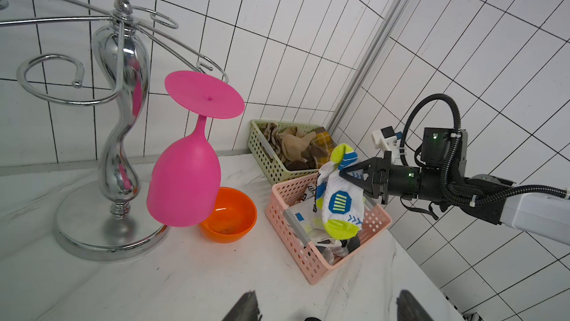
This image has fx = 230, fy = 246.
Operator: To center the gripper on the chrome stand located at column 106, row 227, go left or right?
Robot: left
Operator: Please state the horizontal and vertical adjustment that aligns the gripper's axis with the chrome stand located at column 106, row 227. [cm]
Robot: left by 32.4, then down by 14.6
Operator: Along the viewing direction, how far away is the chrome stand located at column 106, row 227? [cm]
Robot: 35.3
